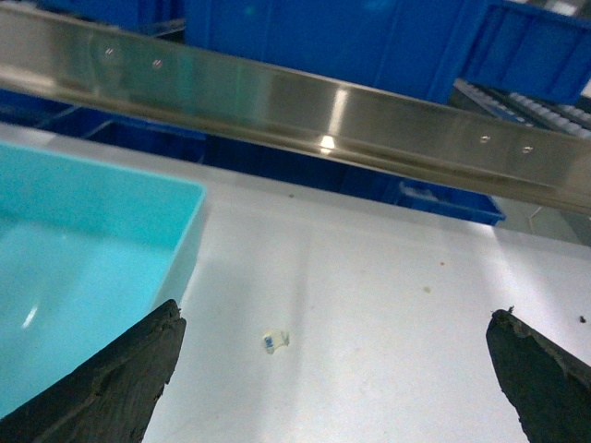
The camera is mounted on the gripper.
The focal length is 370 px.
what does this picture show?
a dark two-fingered gripper over a pale surface with a tiny light-colored object on it, a teal panel or tray on the left, and a metal rail with blue structures behind.
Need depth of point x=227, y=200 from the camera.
The distance from the camera to point x=227, y=200 is 20.1 inches.
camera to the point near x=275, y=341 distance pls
The camera sees the point near x=275, y=341 at a depth of 14.4 inches.
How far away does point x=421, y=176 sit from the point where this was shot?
Along the camera's viewing axis, point x=421, y=176 is 19.4 inches out.
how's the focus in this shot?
it's fairly soft overall, with the background looking a bit blurry.
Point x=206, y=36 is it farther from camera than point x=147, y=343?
yes
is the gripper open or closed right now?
open, fingers wide apart
